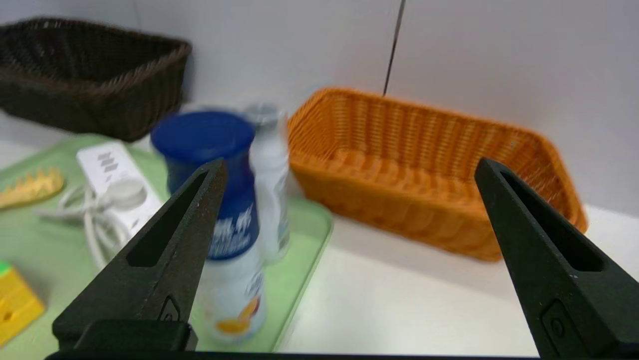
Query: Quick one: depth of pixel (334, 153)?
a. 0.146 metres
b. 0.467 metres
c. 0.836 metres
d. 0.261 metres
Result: b
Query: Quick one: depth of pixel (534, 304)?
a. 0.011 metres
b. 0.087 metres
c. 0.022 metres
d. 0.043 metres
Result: b
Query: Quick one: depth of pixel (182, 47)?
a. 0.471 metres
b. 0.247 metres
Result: a
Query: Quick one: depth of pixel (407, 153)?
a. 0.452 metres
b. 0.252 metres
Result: a
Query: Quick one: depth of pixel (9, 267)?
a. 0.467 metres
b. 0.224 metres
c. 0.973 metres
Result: b
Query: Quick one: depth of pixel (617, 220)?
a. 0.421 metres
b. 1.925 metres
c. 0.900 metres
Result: a
